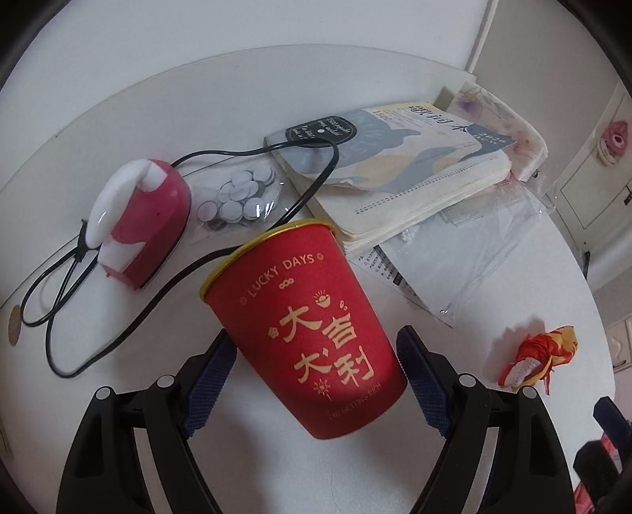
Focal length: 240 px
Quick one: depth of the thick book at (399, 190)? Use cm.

Looks like 13.3 cm.

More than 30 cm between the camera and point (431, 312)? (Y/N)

N

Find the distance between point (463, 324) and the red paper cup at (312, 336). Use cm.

Straight line: 12.7 cm.

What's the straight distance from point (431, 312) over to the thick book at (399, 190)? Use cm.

Close to 8.2 cm.

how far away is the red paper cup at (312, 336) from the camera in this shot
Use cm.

8.1 cm.

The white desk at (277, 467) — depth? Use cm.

It's 10.1 cm away.

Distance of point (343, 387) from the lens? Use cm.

About 7.8 cm from the camera.

